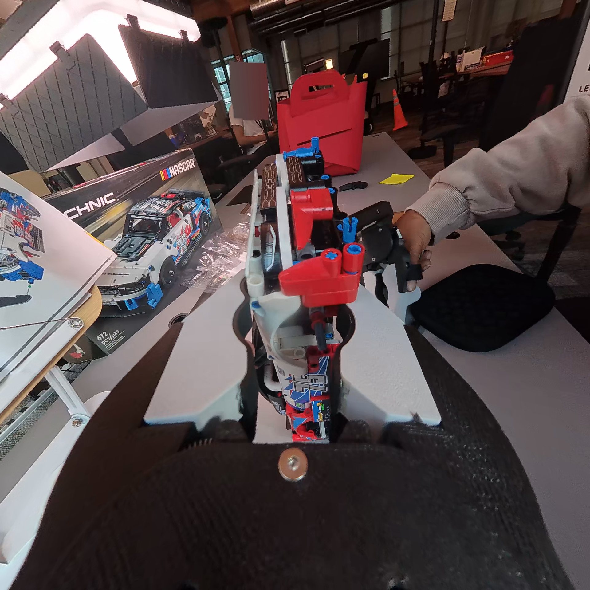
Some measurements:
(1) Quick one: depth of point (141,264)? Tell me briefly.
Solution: Point (141,264) lies at roughly 48.7cm from the camera.
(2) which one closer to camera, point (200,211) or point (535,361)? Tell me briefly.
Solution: Weighing point (200,211) against point (535,361) for camera distance, the nearer is point (535,361).
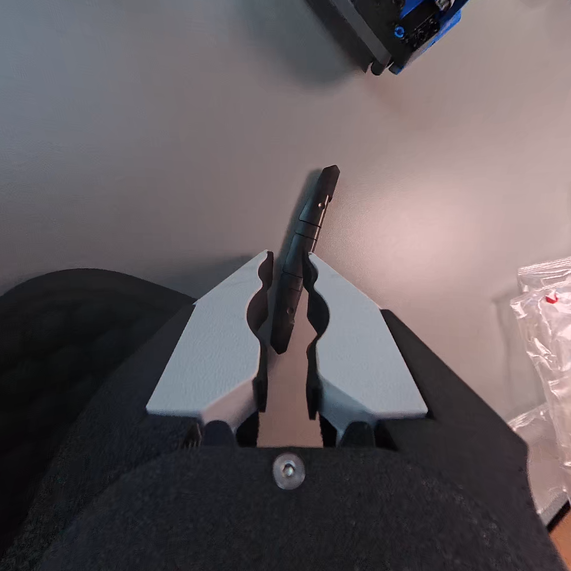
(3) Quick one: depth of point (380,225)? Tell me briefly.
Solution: Point (380,225) lies at roughly 18.1cm from the camera.
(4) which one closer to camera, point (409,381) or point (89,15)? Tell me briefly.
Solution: Weighing point (409,381) against point (89,15) for camera distance, the nearer is point (409,381).
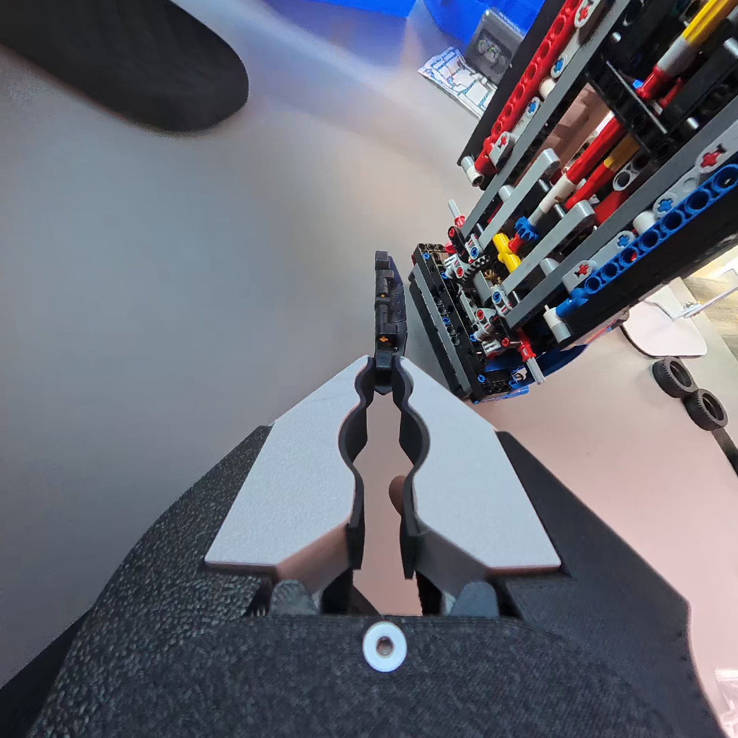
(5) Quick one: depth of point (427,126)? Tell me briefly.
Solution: Point (427,126) lies at roughly 42.6cm from the camera.
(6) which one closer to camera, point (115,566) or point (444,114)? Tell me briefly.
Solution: Weighing point (115,566) against point (444,114) for camera distance, the nearer is point (115,566).
